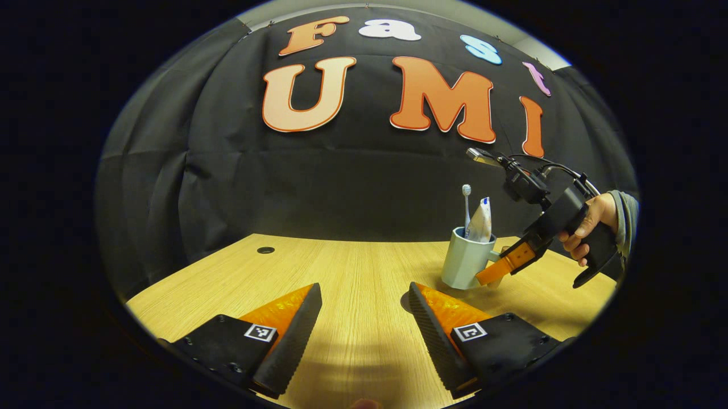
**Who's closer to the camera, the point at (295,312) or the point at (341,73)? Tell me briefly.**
The point at (295,312), I think.

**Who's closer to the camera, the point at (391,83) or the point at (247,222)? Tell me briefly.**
The point at (391,83), I think.

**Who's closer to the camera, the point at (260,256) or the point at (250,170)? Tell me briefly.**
The point at (260,256), I think.

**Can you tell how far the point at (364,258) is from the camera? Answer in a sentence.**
That's 49.1 cm.

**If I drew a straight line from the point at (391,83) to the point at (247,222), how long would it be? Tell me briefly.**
roughly 72.9 cm

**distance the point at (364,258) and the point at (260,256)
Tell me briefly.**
Somewhere around 30.0 cm.

